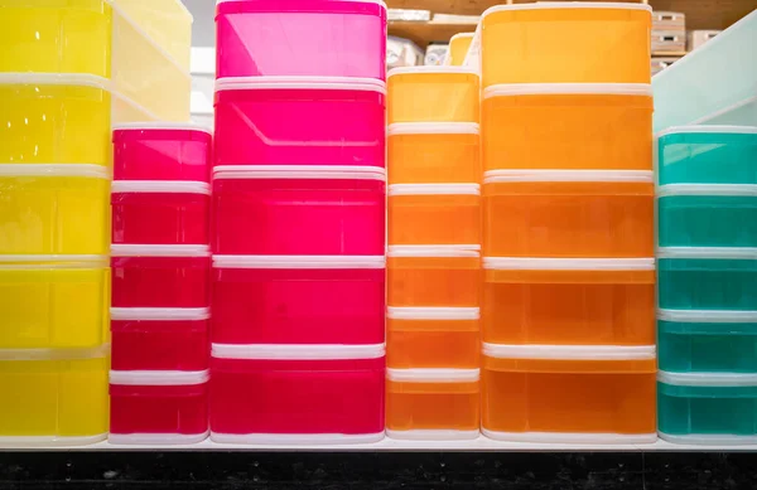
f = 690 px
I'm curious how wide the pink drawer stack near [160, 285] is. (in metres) About 0.179 m, judging by the image.
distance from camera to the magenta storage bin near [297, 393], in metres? Approximately 1.281 m.
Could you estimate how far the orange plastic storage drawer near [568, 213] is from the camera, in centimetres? 129.3 cm from the camera.
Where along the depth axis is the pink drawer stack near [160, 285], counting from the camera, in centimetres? Looks like 127.9 cm.
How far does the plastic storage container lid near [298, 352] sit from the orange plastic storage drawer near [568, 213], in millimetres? Estimated: 569 mm.
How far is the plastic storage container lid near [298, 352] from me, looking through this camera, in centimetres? Looks like 127.4 cm.
